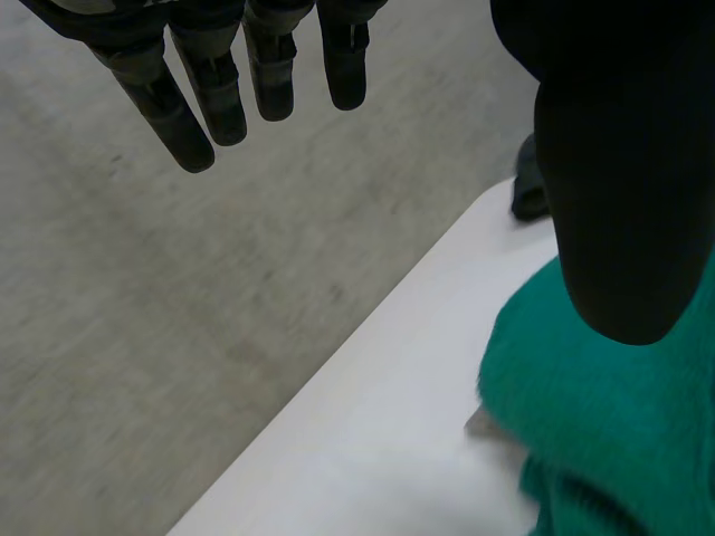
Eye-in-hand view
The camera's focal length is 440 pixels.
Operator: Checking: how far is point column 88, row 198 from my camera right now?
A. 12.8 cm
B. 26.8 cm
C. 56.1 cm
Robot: C. 56.1 cm
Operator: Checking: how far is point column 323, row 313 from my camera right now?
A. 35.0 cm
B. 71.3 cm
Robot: B. 71.3 cm
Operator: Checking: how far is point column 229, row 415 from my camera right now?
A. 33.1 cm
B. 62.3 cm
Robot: B. 62.3 cm
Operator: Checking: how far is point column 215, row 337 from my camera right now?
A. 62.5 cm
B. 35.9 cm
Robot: A. 62.5 cm
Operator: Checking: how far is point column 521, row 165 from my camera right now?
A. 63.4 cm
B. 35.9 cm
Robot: A. 63.4 cm
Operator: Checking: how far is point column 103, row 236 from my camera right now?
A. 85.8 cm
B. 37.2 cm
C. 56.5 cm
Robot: C. 56.5 cm
